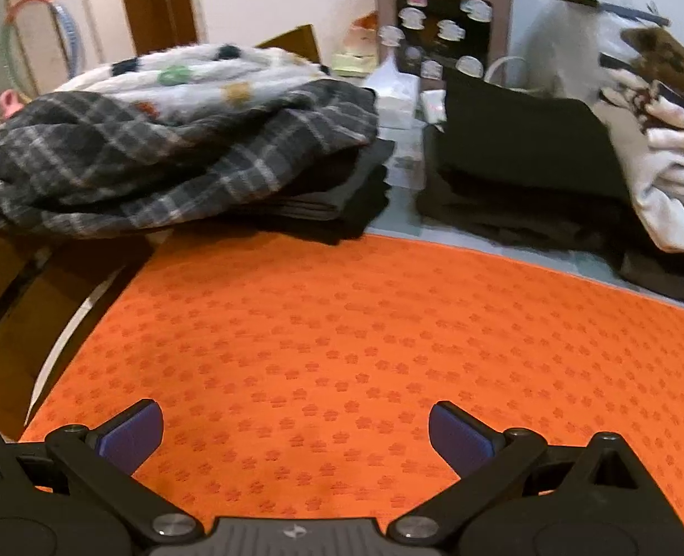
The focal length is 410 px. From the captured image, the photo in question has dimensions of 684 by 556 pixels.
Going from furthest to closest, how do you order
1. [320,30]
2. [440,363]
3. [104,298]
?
1. [320,30]
2. [104,298]
3. [440,363]

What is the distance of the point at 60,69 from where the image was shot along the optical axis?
6.549ft

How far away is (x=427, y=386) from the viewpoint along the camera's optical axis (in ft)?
1.12

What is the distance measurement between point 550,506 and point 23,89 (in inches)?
134.66

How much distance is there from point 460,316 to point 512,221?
0.13 metres

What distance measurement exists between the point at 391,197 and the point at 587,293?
27.5 centimetres

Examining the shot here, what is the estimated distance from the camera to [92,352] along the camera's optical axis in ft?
1.17

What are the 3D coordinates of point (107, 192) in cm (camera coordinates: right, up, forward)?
(-23.8, 9.2, 37.0)

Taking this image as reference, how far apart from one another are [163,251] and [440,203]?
1.084 ft

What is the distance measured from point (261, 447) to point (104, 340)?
0.20m

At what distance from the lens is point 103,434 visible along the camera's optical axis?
8.3 centimetres

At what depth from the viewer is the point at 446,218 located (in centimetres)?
47.1

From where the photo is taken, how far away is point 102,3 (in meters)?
1.78

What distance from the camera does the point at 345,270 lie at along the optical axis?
439mm

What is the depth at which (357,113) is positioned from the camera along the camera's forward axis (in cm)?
40.3

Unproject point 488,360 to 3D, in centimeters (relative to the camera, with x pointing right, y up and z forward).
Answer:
(13.6, -7.3, 35.7)

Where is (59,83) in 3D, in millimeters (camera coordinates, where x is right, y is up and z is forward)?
(-1844, 1359, 2071)

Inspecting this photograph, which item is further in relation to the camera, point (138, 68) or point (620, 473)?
point (138, 68)

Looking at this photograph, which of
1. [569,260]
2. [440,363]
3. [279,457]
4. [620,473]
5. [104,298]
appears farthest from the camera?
[104,298]

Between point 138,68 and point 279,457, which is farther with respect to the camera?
point 138,68

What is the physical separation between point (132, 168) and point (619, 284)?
1.843ft

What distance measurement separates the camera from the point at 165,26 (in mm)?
2626
